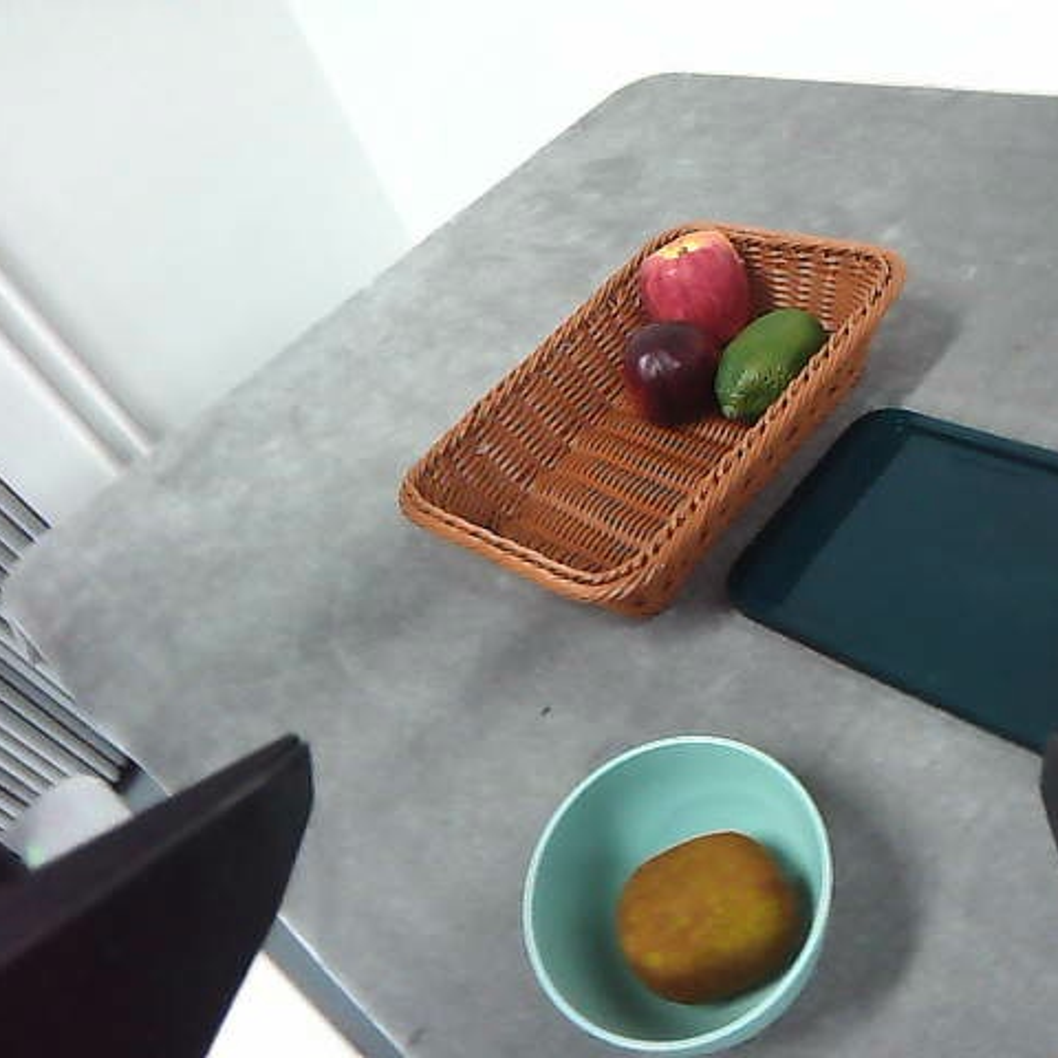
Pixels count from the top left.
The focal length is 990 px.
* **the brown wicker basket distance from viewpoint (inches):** 24.3
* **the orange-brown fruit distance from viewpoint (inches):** 14.8
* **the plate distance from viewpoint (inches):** 18.7
